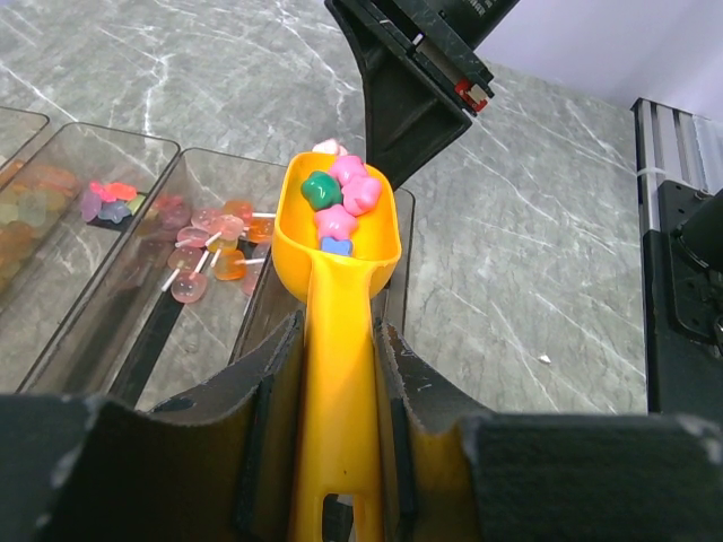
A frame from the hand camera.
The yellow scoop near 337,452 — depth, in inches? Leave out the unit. 4.2
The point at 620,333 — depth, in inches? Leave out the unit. 13.0
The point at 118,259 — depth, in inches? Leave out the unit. 11.8
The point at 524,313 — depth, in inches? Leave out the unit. 12.9
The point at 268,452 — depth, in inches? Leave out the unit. 3.1
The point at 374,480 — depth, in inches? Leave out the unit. 4.1
